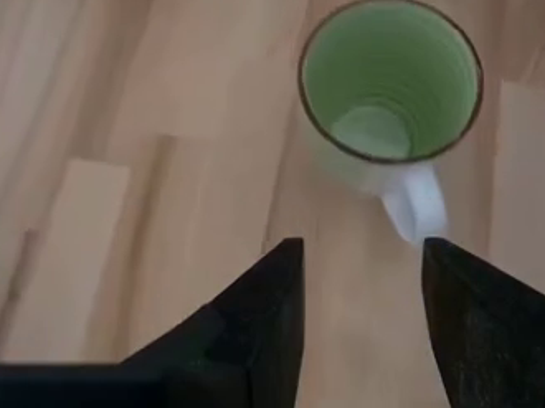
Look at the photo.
<question>If this photo were cut into a left photo and a right photo, which one, right or left, would the green mug mostly fit into?</question>
<answer>right</answer>
<question>Measuring sideways from the green mug, which edge of the frame, left or right, could a ruler reach in the shortest distance?</question>
<answer>right</answer>
